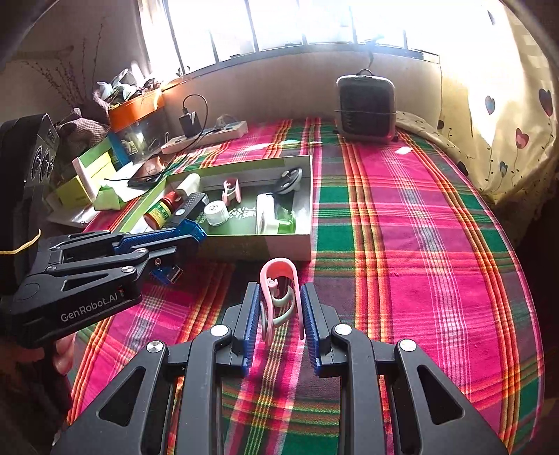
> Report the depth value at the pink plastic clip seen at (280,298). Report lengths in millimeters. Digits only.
120
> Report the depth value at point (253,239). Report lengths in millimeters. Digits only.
185
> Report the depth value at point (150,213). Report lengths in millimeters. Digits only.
249
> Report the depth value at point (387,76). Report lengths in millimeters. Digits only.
400
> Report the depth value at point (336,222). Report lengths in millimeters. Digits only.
226
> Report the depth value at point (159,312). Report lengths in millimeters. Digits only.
179
